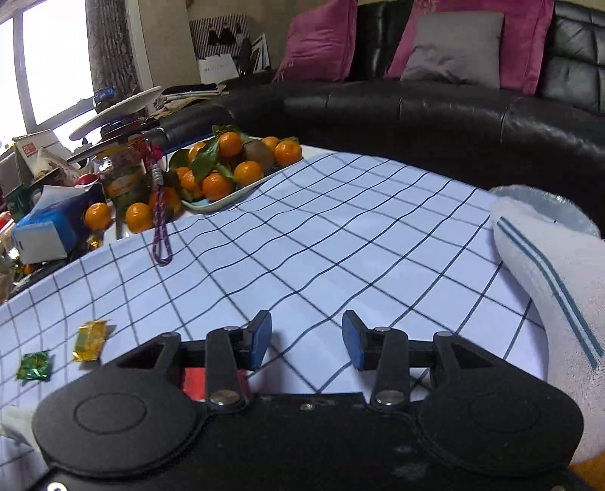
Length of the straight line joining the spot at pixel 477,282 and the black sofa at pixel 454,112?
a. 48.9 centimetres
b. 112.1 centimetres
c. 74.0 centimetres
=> a.
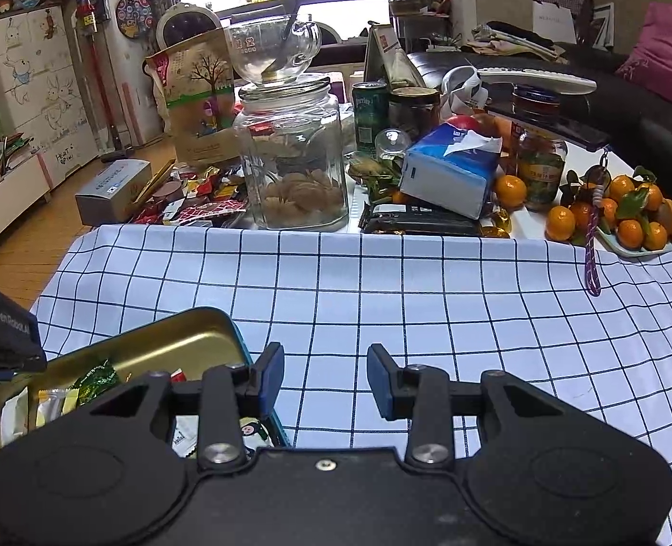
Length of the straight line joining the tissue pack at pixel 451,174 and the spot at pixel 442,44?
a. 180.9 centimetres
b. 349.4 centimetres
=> a.
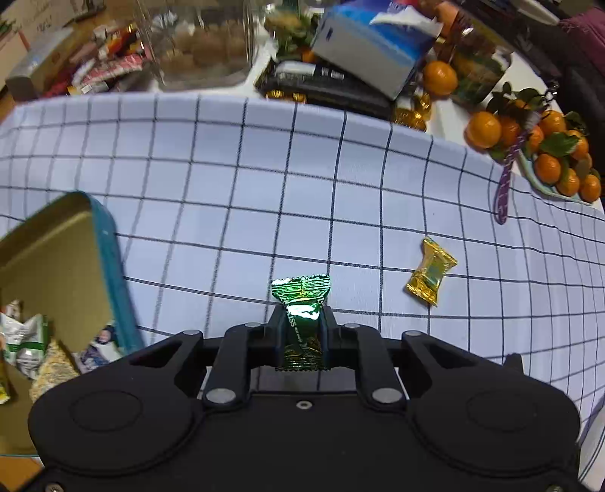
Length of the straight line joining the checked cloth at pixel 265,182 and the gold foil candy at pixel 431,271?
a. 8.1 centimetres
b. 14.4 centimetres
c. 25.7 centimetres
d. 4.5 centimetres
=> b.
